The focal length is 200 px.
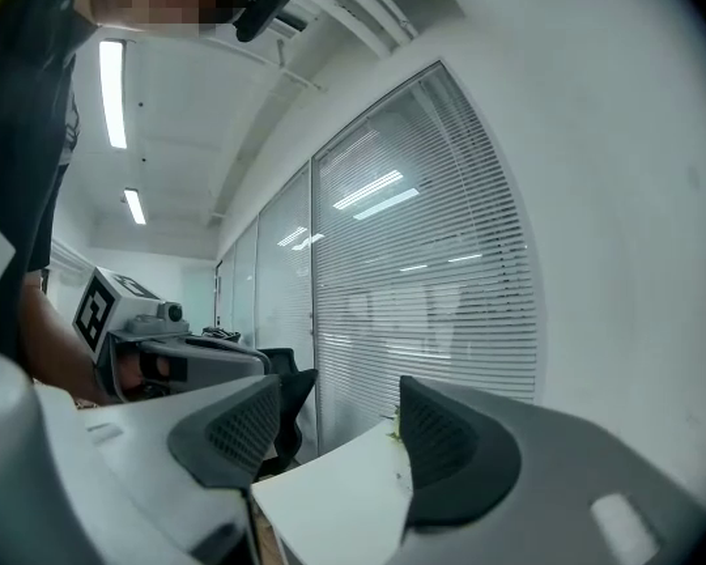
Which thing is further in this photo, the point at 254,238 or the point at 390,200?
the point at 254,238

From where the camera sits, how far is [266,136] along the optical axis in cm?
227.6

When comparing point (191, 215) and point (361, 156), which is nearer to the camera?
point (361, 156)

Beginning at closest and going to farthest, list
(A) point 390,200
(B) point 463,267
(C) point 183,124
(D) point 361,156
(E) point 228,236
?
1. (B) point 463,267
2. (A) point 390,200
3. (D) point 361,156
4. (C) point 183,124
5. (E) point 228,236

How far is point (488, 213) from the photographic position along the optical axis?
2.008 feet

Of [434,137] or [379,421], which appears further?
[379,421]

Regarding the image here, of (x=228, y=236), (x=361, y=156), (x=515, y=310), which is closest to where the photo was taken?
(x=515, y=310)

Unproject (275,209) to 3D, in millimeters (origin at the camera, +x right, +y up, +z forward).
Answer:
(-796, 752, 1876)

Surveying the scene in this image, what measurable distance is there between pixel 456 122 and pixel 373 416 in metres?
1.406

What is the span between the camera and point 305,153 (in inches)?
57.72

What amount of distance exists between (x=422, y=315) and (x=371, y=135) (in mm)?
1030

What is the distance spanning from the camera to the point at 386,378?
0.855m

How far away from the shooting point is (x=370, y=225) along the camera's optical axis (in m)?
0.983

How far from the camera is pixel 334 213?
3.898 feet

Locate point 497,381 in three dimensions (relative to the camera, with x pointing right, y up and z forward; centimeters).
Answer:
(48.9, -33.0, 55.6)

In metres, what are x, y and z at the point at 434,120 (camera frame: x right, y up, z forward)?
(0.392, 0.740, 0.736)

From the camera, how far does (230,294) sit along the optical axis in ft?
10.179

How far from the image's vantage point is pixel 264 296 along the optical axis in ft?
6.214

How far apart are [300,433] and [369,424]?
18.41 inches

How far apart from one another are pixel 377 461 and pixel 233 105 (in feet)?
10.785

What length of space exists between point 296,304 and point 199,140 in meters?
2.859

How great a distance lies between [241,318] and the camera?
2526mm

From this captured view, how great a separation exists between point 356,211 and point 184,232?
527.9cm
